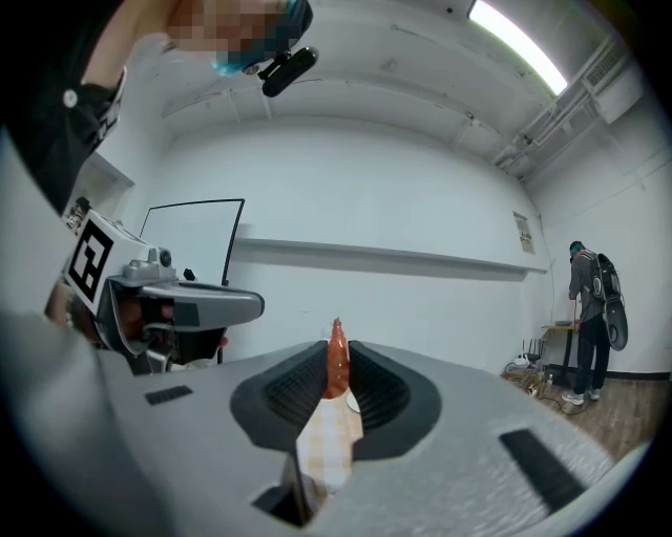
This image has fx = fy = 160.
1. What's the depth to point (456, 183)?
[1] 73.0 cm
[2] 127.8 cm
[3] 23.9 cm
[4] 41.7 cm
[2] 127.8 cm
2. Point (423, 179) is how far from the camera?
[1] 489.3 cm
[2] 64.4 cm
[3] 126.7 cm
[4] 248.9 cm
[3] 126.7 cm
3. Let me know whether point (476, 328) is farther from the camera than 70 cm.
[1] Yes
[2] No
[1] Yes
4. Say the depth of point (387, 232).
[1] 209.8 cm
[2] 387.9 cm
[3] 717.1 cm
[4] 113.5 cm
[4] 113.5 cm
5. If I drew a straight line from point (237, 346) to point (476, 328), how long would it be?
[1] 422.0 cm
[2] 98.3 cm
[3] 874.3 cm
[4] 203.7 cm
[4] 203.7 cm
